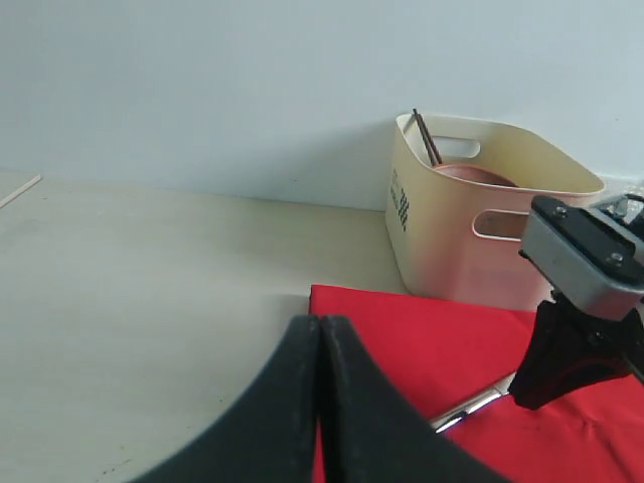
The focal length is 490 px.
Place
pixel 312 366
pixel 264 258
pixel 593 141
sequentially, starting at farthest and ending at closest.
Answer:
pixel 593 141, pixel 264 258, pixel 312 366

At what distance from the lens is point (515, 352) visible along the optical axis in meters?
0.434

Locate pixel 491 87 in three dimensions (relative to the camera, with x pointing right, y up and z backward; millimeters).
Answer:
(204, 157, -593)

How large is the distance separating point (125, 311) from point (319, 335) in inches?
15.22

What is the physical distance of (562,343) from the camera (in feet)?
0.868

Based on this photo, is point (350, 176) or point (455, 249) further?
point (350, 176)

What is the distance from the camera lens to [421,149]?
61.5 centimetres

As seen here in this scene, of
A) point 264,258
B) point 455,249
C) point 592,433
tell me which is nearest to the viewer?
point 592,433

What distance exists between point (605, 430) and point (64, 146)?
2.140 feet

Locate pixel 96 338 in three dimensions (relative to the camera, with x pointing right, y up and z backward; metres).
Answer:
(-0.184, -0.098, -0.410)

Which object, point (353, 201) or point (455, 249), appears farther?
point (353, 201)

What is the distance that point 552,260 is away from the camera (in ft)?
0.830

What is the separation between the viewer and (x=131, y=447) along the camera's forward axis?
32.5 centimetres

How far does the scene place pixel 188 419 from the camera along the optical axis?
34.9 centimetres

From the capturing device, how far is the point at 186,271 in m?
0.509

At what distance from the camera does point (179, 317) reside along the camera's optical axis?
1.457 ft

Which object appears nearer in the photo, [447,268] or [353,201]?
[447,268]

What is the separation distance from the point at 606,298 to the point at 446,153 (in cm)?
43.8

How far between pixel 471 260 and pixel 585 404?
0.467ft

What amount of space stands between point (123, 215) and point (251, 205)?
0.157 m

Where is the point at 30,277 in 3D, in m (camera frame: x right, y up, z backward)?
(-0.274, -0.055, -0.473)

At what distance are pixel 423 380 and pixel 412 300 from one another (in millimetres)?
102

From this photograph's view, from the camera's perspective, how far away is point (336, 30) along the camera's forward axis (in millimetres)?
562
